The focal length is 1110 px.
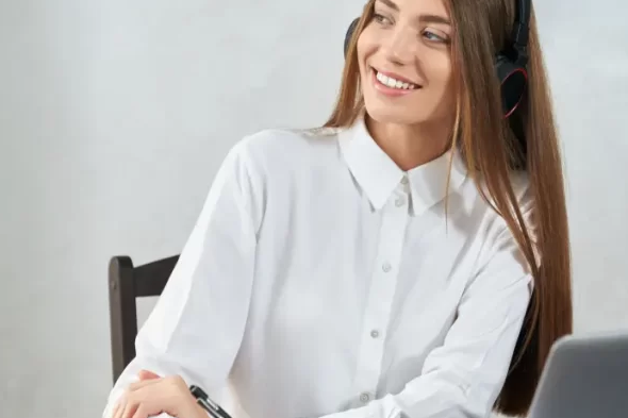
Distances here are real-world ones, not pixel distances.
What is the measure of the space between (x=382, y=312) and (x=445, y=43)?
38cm

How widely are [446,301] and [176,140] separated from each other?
1.04 metres

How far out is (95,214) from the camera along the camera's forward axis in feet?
7.96

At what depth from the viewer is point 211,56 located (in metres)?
2.43

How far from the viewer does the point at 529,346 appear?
61.3 inches

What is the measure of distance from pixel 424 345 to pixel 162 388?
0.48 m

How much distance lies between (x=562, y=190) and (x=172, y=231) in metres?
1.08

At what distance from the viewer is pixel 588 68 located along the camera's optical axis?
8.18ft

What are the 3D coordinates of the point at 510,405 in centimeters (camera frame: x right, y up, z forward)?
(28, -28, 156)

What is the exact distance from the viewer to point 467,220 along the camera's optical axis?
1621 mm

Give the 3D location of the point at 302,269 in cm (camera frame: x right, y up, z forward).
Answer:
(-2, -9, 157)

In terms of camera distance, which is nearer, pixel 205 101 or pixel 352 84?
pixel 352 84

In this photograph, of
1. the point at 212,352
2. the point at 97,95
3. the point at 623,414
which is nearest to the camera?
the point at 623,414

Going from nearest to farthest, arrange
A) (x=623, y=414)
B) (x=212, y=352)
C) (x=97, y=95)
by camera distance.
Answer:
(x=623, y=414), (x=212, y=352), (x=97, y=95)

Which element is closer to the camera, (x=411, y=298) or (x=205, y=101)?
(x=411, y=298)

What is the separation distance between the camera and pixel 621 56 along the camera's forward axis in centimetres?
249

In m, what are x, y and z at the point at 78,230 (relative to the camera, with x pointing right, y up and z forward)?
(-0.51, -0.05, 2.42)

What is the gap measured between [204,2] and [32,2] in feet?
1.19

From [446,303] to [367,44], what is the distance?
0.38 m

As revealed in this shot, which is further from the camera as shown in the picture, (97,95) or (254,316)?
(97,95)

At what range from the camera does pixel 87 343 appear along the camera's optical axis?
2440 millimetres

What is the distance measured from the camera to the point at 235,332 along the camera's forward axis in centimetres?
150

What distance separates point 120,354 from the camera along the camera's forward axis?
1.53 metres
